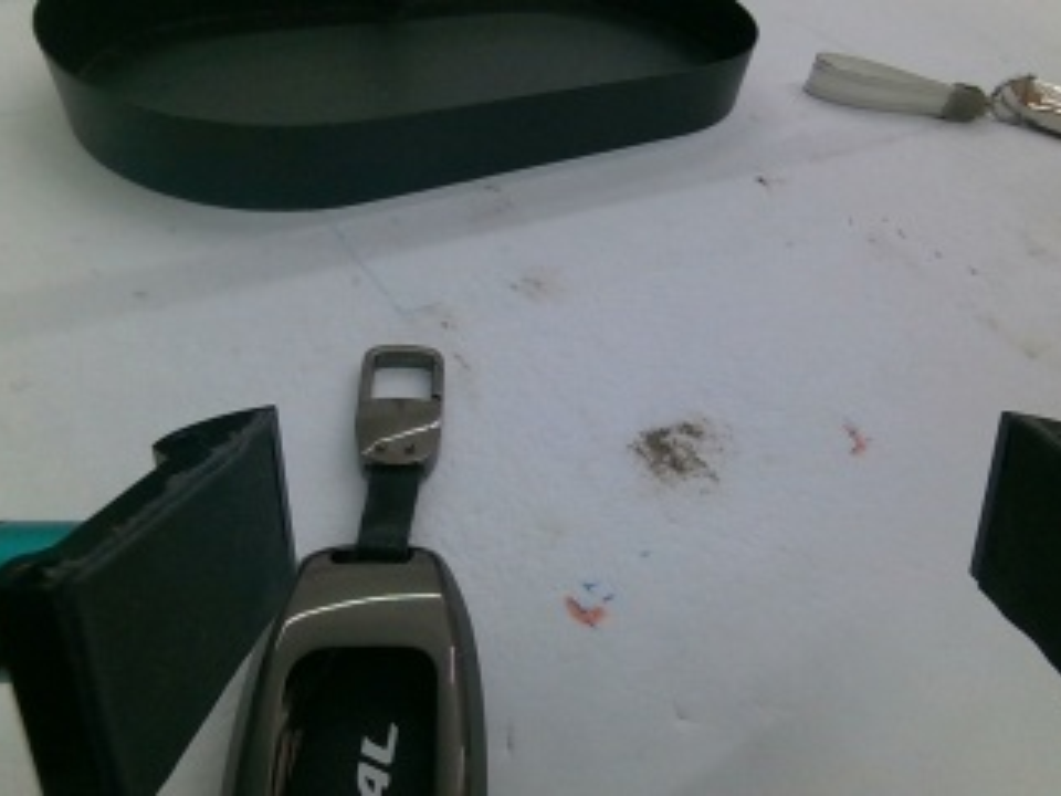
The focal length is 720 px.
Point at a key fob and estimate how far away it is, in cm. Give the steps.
Pixel: (363, 711)
Opposite edges: (256, 671), (479, 671)
Size in pixels = 479 − 256 = 223 px
True size ≈ 3.8 cm
Distance from the camera = focal length × true size / size in pixels = 720 × 3.8 / 223 = 12.3 cm
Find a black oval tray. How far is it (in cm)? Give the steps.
Pixel: (220, 81)
Opposite edges: (64, 104), (731, 104)
Size in pixels = 731 − 64 = 667 px
True size ≈ 25.5 cm
Distance from the camera = focal length × true size / size in pixels = 720 × 25.5 / 667 = 27.5 cm
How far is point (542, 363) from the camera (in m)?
0.21
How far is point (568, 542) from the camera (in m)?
0.17
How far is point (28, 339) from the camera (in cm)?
18.7
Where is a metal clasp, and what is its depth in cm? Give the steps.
Pixel: (396, 422)
Opposite edges: (360, 404), (439, 408)
Size in pixels = √((439 − 360)² + (408 − 404)²) = 79 px
True size ≈ 2.0 cm
Distance from the camera = focal length × true size / size in pixels = 720 × 2.0 / 79 = 18.2 cm
